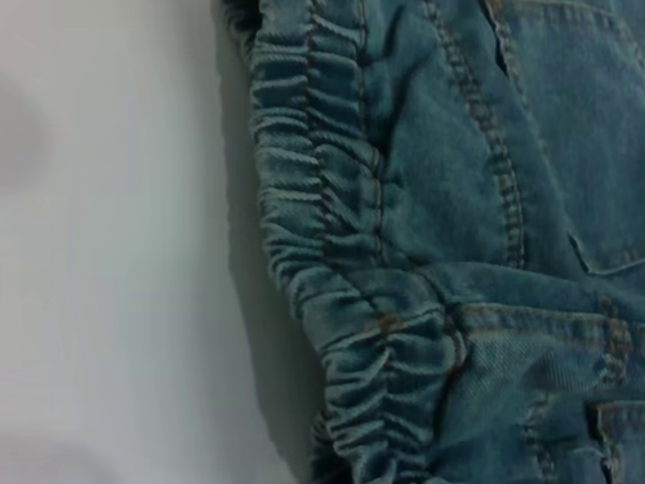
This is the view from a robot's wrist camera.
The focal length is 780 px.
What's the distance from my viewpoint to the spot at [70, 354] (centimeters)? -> About 20.5 cm from the camera.
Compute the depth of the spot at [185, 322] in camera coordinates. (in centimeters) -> That's 22.8 cm.
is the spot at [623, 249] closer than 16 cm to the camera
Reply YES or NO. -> NO.
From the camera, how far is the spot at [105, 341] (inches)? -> Close to 8.3 in.
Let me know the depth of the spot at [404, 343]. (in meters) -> Depth: 0.238 m.
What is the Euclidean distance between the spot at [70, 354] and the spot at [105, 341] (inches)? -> roughly 0.4 in
